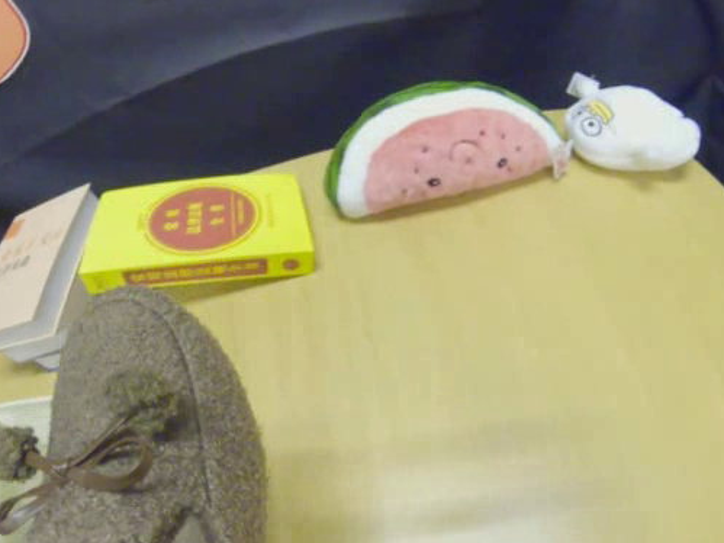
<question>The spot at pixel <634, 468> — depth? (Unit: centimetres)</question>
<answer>About 32 cm from the camera.</answer>
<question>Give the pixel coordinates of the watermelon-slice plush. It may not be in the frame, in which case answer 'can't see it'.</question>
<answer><450, 150></answer>
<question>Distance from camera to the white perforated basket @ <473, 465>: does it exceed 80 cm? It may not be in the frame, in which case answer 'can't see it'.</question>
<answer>can't see it</answer>
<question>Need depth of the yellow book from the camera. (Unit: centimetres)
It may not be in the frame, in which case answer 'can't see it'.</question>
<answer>About 52 cm from the camera.</answer>
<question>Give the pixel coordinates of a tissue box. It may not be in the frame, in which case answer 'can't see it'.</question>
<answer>can't see it</answer>
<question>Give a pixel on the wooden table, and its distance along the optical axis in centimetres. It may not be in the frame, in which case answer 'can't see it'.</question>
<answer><550, 418>, 37 cm</answer>
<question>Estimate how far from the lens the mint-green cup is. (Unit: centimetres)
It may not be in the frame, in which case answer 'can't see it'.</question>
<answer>can't see it</answer>
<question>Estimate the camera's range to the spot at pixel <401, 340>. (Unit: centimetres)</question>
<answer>Around 45 cm.</answer>
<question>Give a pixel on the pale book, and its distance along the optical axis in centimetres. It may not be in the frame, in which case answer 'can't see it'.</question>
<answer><28, 273>, 47 cm</answer>
